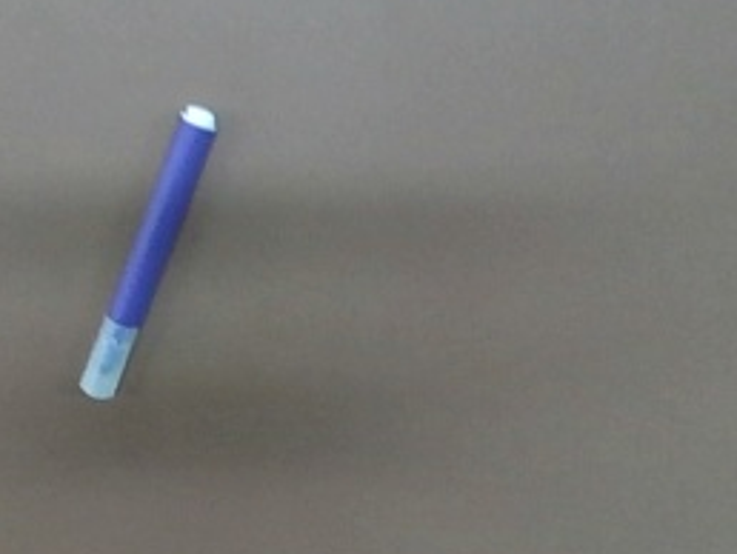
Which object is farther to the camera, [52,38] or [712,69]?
[712,69]

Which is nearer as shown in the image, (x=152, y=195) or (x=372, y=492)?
(x=152, y=195)

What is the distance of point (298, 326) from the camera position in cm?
47.7

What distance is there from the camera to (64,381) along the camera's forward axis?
47.2cm

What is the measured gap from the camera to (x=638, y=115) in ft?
1.55

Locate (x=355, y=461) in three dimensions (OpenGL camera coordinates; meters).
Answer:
(-0.007, -0.081, -0.496)

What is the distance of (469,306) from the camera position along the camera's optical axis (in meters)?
0.48

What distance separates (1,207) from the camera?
17.72 inches

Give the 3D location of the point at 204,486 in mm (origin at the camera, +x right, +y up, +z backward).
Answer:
(-74, -94, -491)

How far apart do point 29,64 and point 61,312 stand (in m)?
0.11

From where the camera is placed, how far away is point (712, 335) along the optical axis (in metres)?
0.50

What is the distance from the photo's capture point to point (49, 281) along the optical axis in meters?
0.46

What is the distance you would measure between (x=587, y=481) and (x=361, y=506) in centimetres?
9.9

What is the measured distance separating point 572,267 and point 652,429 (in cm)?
8.3

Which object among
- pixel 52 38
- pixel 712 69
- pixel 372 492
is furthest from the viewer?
pixel 372 492

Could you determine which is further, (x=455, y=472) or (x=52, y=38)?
(x=455, y=472)

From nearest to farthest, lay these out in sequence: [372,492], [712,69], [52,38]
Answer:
[52,38], [712,69], [372,492]

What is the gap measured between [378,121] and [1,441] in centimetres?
21.6

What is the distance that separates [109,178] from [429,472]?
19.0 cm

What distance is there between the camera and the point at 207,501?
493mm

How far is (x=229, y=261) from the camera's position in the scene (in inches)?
18.40

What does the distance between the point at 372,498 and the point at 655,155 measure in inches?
7.42

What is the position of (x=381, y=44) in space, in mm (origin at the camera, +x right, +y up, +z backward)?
(4, 94, -452)
